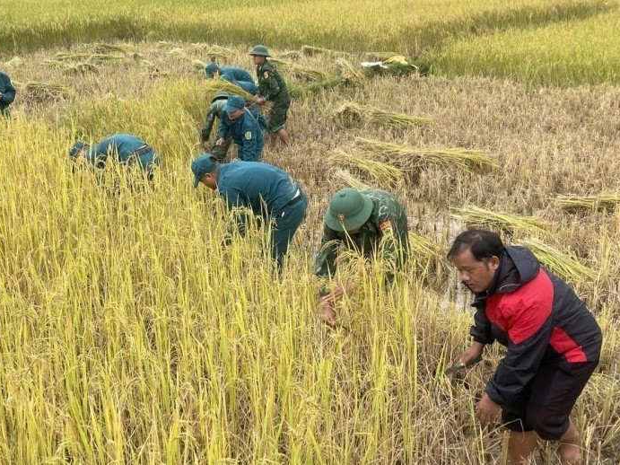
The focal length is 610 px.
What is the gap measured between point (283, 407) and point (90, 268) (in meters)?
1.55

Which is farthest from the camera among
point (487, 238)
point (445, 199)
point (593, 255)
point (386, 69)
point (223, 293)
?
point (386, 69)

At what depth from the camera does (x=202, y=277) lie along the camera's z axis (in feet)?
9.68

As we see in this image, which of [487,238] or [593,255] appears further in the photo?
[593,255]

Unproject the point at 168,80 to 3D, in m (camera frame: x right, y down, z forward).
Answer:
(-1.97, -2.12, 8.54)

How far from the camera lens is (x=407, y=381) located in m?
2.47

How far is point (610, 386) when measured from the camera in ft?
7.71

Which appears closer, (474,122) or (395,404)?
(395,404)

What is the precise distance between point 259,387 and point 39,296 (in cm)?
144

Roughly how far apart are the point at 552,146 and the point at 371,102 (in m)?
2.75

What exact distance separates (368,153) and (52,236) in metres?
3.24

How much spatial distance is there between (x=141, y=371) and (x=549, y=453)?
5.05 feet

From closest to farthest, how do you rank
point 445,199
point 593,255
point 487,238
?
1. point 487,238
2. point 593,255
3. point 445,199

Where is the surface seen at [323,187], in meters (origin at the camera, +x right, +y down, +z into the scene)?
(0.12, -0.40, 5.46)

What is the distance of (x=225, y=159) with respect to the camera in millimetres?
6306

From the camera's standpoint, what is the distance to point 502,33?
1177 centimetres

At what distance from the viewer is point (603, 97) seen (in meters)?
7.56

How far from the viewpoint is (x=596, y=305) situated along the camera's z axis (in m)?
3.29

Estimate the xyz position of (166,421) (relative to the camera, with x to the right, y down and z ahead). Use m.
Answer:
(-0.52, 0.68, 2.20)

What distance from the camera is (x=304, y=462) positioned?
2010 millimetres

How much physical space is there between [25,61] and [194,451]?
38.3 ft

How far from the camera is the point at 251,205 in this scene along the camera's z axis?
388cm

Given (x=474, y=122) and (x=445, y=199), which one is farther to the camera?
(x=474, y=122)
